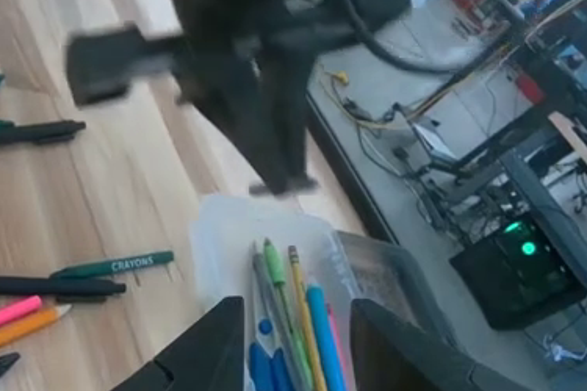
1. If a gradient fades the image to black at its bottom edge, which of the black pen at (41, 133) or the blue pen at (316, 297) would be dimmed more?
the blue pen
2. If someone at the camera is told to take the rightmost of the two, which do they pick, the blue pen at (316, 297) or the black pen at (41, 133)?
the blue pen
3. Suppose the picture is mirrored top-to-bottom. Is the black pen at (41, 133) then to the left or right of the blue pen at (316, 297)?
left
